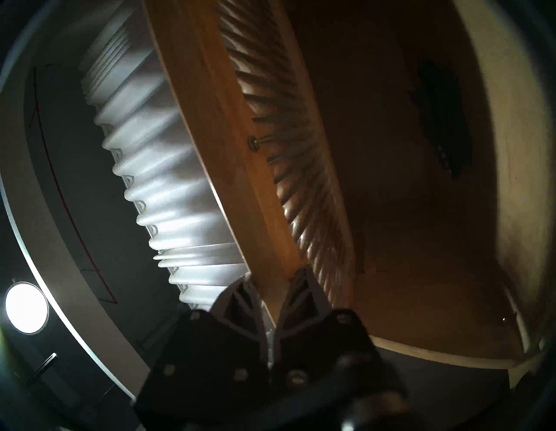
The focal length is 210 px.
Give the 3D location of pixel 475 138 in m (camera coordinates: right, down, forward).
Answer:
(0.197, -0.075, 0.171)

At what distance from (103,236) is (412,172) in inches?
137.90

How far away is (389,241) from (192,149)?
4.185 feet

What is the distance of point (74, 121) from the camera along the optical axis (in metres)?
2.113

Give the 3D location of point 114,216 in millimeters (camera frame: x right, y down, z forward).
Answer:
(-2234, 28, 2703)

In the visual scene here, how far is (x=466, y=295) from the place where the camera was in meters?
0.176

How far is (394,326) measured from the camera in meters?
0.180

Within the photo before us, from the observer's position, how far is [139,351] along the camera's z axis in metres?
3.180

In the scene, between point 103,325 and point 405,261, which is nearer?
point 405,261

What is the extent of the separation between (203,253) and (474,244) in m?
1.558

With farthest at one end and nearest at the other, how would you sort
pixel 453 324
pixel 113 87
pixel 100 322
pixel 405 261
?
pixel 113 87
pixel 100 322
pixel 405 261
pixel 453 324

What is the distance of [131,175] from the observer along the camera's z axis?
1.592 meters

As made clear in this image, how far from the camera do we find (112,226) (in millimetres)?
2707

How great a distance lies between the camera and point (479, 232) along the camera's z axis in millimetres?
207

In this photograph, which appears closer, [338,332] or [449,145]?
[338,332]

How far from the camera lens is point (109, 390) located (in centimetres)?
226.7

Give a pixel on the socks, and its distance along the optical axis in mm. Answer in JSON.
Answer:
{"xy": [441, 119], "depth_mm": 191}

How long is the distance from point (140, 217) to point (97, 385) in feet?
9.092
